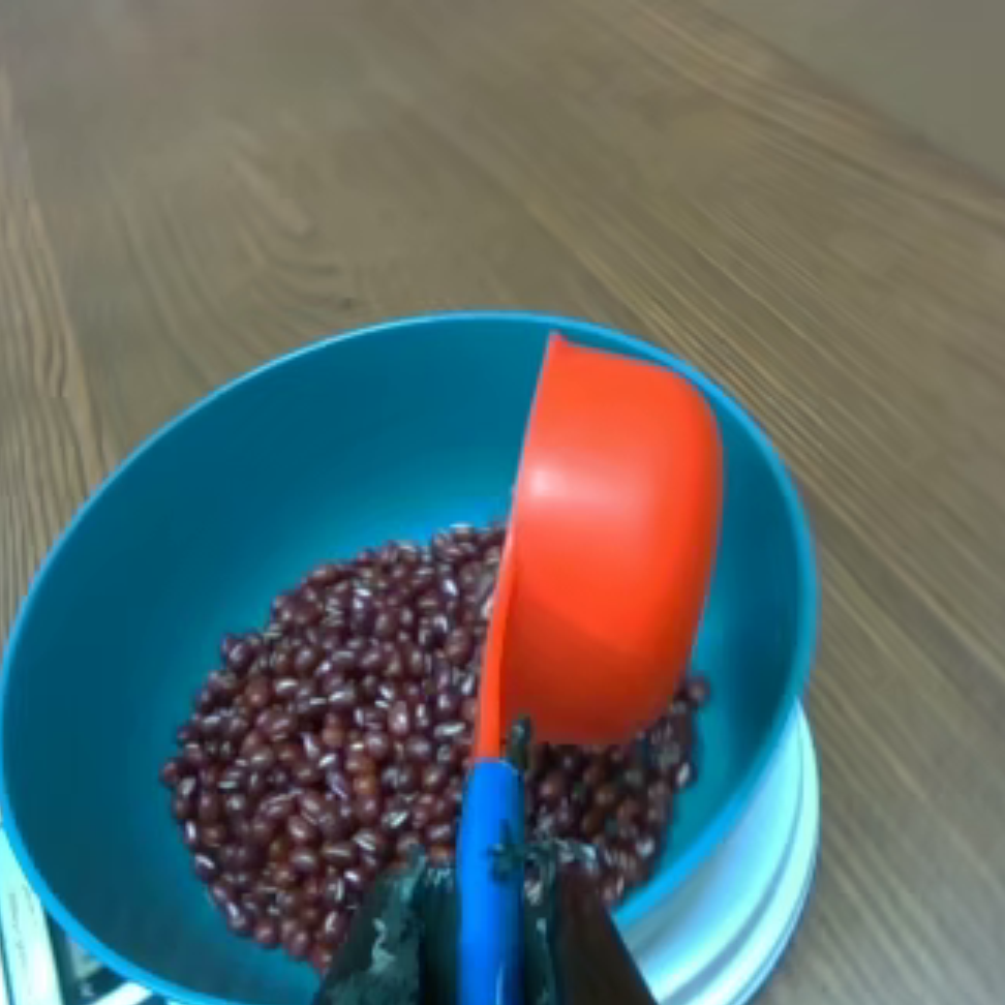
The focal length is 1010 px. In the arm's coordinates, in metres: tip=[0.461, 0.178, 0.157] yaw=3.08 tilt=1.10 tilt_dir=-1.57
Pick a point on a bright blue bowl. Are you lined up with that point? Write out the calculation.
Bright blue bowl: pixel (348, 451)
Spot straight below the gripper: (514, 923)
Error right in the picture ≈ -0.059 m
Error up in the picture ≈ 0.159 m
Picture right, in the arm's axes = (cos(yaw), sin(yaw)) = (cos(3.08), sin(3.08)) = (-0.998, 0.062)
Picture up, in the arm's axes = (-sin(yaw), cos(yaw)) = (-0.062, -0.998)
Move = error right * picture right + error up * picture up = -0.059 * (-0.998, 0.062) + 0.159 * (-0.062, -0.998) = (0.049, -0.162) m
Goal = tip + move = (0.461, 0.178) + (0.049, -0.162) = (0.510, 0.016) m
Length of the move = sqrt(0.049^2 + (-0.162)^2) = 0.169 m
Lined up (within 0.02 m)? 0.169 >= 0.02, so no
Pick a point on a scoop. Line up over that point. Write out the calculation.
Scoop: pixel (618, 494)
Spot straight below the gripper: (514, 923)
Error right in the picture ≈ 0.012 m
Error up in the picture ≈ 0.065 m
Picture right, in the arm's axes = (cos(yaw), sin(yaw)) = (cos(3.08), sin(3.08)) = (-0.998, 0.062)
Picture up, in the arm's axes = (-sin(yaw), cos(yaw)) = (-0.062, -0.998)
Move = error right * picture right + error up * picture up = 0.012 * (-0.998, 0.062) + 0.065 * (-0.062, -0.998) = (-0.016, -0.064) m
Goal = tip + move = (0.461, 0.178) + (-0.016, -0.064) = (0.445, 0.114) m
Length of the move = sqrt((-0.016)^2 + (-0.064)^2) = 0.066 m
Lined up before the move (within 0.02 m)? 0.066 >= 0.02, so no
